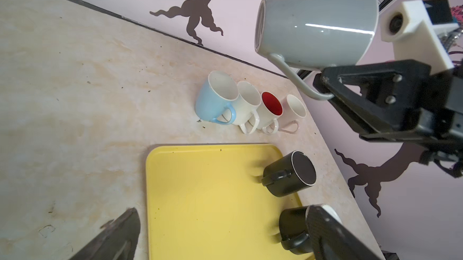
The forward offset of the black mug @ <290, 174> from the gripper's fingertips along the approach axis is 0.235 m.
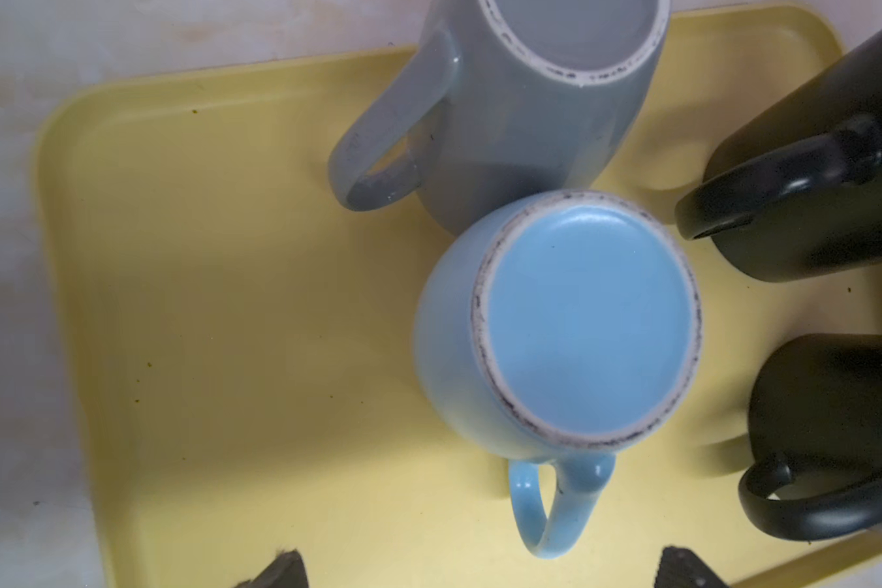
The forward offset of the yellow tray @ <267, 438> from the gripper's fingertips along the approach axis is 0.082 m.
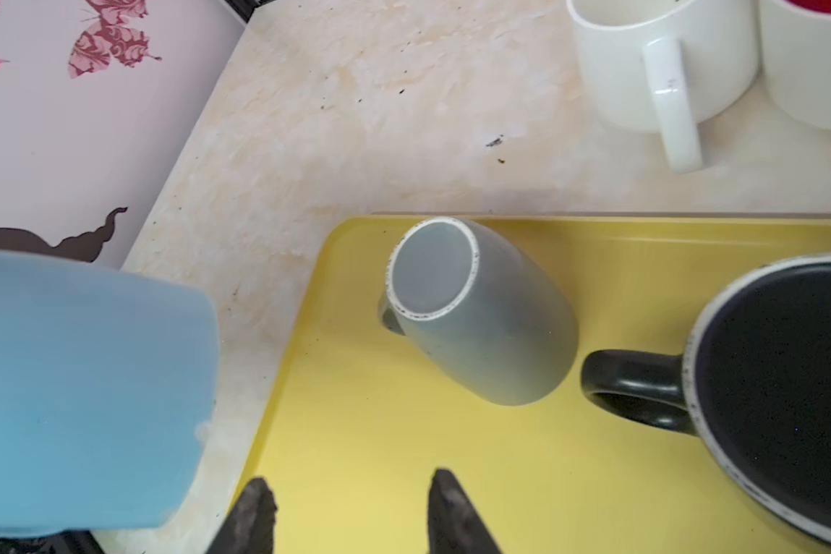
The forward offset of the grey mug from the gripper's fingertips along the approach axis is 0.120 m.
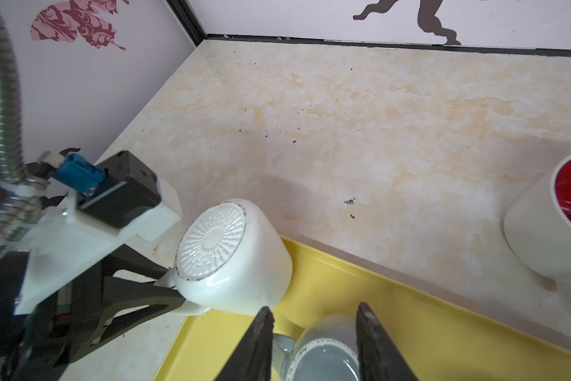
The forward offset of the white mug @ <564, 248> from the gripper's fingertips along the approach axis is 0.072 m.
